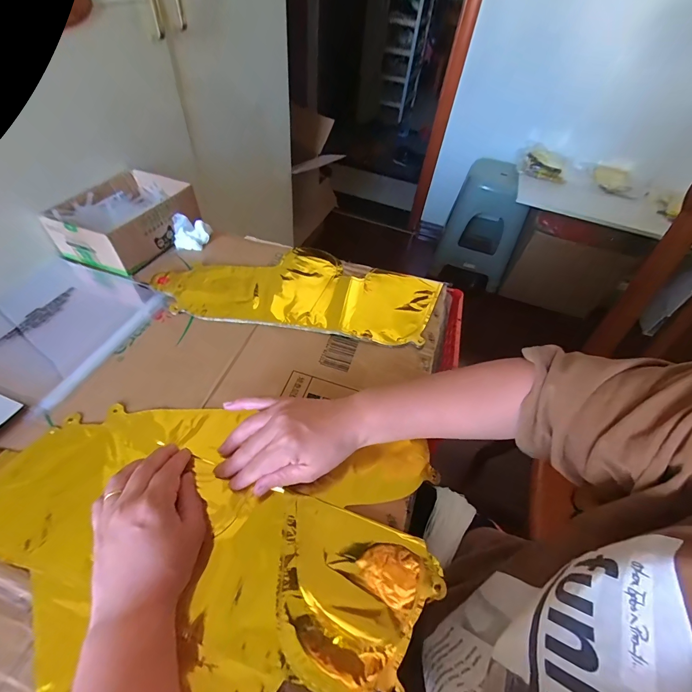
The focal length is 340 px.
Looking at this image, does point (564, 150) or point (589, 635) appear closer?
point (589, 635)

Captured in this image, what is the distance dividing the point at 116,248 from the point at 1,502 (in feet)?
1.08

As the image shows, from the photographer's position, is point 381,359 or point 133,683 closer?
point 133,683

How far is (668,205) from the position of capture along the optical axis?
5.824 ft

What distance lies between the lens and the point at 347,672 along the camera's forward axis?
0.841 feet

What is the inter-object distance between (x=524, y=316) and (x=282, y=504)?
5.068ft

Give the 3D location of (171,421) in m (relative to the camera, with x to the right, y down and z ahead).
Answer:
(-0.191, 0.082, 0.368)

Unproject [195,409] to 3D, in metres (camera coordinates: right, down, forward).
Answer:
(-0.171, 0.071, 0.380)

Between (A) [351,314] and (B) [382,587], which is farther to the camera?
(A) [351,314]

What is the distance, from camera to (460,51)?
118.6 centimetres

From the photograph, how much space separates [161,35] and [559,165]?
1.87 meters

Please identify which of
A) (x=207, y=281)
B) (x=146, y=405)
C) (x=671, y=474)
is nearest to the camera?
(x=671, y=474)

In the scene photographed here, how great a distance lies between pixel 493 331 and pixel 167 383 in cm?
147.9

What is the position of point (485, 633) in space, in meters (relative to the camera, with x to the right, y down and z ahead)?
(0.127, 0.262, 0.307)

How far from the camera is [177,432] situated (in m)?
0.36

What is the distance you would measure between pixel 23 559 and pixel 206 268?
38.8 cm

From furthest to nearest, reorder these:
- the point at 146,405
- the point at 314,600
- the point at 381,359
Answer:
the point at 381,359 → the point at 146,405 → the point at 314,600

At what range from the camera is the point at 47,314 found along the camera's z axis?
0.46 meters

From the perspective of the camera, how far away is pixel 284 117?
3.512 feet

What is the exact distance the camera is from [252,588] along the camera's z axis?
283 mm

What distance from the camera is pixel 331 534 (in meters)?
0.31

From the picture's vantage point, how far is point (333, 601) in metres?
0.27

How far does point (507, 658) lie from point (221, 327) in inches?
16.89
